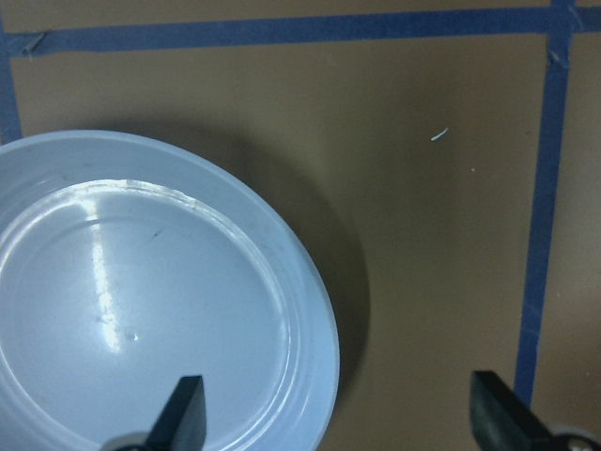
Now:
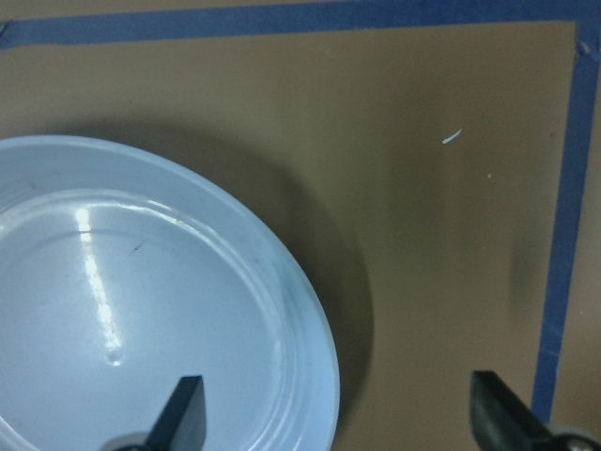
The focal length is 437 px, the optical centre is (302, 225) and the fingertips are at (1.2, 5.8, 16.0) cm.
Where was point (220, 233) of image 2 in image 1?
[233, 219]
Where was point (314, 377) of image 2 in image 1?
[316, 353]
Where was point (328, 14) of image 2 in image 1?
[329, 26]
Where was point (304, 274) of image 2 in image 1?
[310, 258]
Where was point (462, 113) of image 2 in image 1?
[449, 113]
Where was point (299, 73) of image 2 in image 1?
[304, 78]
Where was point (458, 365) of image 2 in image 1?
[448, 345]
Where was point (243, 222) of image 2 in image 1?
[255, 209]
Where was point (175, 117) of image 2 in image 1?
[194, 115]
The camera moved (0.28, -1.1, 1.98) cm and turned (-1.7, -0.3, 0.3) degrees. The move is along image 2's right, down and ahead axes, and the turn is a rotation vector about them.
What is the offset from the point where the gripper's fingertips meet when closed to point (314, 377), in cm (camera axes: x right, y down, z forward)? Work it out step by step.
In image 1: (316, 353)
Lens distortion: small
With the camera's turn undone = (316, 353) rotated by (1.7, 0.3, -0.3) degrees = (319, 339)
Shift in y = 339 - 377 = -38 px
Pixels from centre = 339 - 225 = 114 px
Depth = (focal length · move down - pixels from centre · move ahead) / shift = (437 · (-1.1) - 114 · 1.98) / (-38) = (-480.7 - 225.72) / (-38) = -706.42 / (-38) = 18.6 cm
Right of the camera = (x - centre x) · depth / focal length = (314 - 302) · 18.6 / 437 = 0.5 cm
Down from the camera = (y - centre y) · depth / focal length = (377 - 225) · 18.6 / 437 = 6.5 cm
From the fingertips = (right, down, depth) - fingertips = (0.5, 6.5, 18.6) - (1.2, 5.8, 16.0) = (-0.7, 0.7, 2.6) cm
Is that point where the fingertips would close? no
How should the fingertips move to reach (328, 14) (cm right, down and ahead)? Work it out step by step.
In image 1: (329, 26)
Lens distortion: small
With the camera's turn undone = (329, 26) rotated by (1.7, 0.3, -0.3) degrees = (331, 10)
Shift in y = 10 - 14 = -4 px, too small to triangulate
Depth by eye ≈ 15.7 cm
Right of the camera = (x - centre x) · depth / focal length = (328 - 302) · 15.7 / 437 = 0.9 cm
Down from the camera = (y - centre y) · depth / focal length = (14 - 225) · 15.7 / 437 = -7.6 cm
From the fingertips = (right, down, depth) - fingertips = (0.9, -7.6, 15.7) - (1.2, 5.8, 16.0) = (-0.3, -13.4, -0.3) cm
Is that point where the fingertips would close? no
